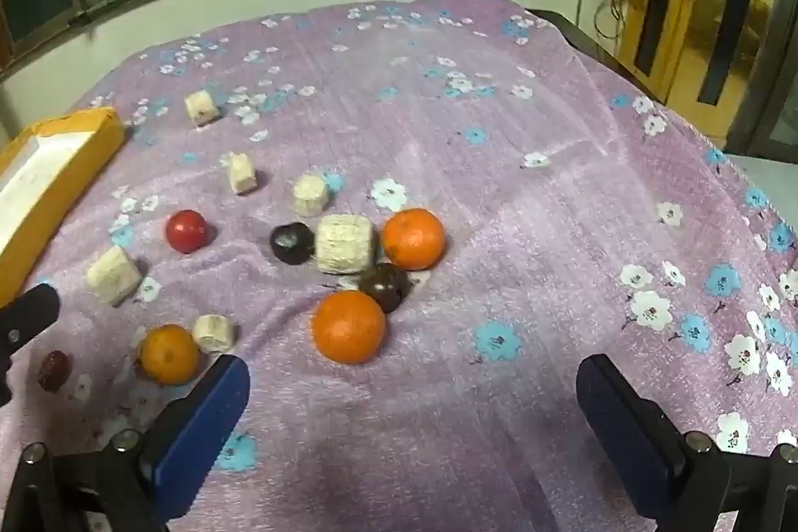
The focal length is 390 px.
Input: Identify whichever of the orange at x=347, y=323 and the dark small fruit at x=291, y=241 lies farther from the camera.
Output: Out of the orange at x=347, y=323 and the dark small fruit at x=291, y=241, the one further from the camera is the dark small fruit.
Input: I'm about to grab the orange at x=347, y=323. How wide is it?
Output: The true width of the orange at x=347, y=323 is 0.034 metres.
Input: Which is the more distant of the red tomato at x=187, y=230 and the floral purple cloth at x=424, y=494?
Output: Of the red tomato at x=187, y=230 and the floral purple cloth at x=424, y=494, the more remote from the camera is the red tomato.
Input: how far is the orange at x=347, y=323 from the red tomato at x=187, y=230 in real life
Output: Between the red tomato at x=187, y=230 and the orange at x=347, y=323, the distance is 0.132 metres.
